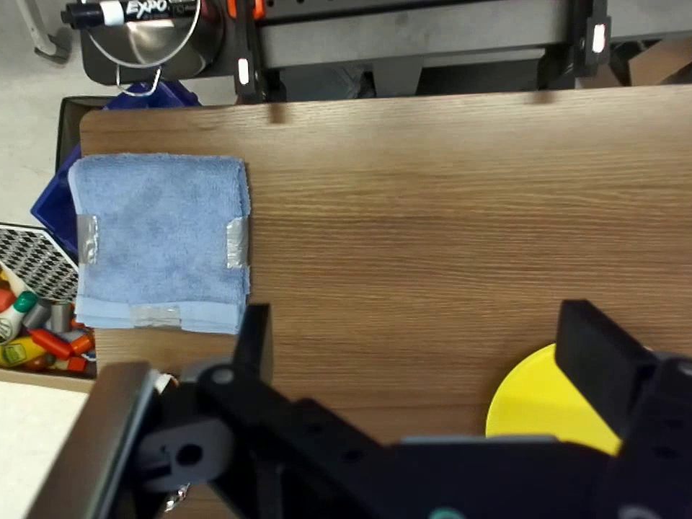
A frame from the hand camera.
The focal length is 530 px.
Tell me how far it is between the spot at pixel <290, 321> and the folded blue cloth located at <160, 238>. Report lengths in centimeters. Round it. 15 cm.
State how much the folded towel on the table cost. The photo doesn't show what the towel cost, so I can't tell.
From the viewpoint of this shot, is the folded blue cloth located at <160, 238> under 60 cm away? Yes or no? Yes.
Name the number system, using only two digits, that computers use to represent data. Binary
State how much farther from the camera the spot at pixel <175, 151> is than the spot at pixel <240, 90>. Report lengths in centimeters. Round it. 8 cm.
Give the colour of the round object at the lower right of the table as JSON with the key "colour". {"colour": "yellow"}
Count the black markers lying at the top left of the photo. One marker
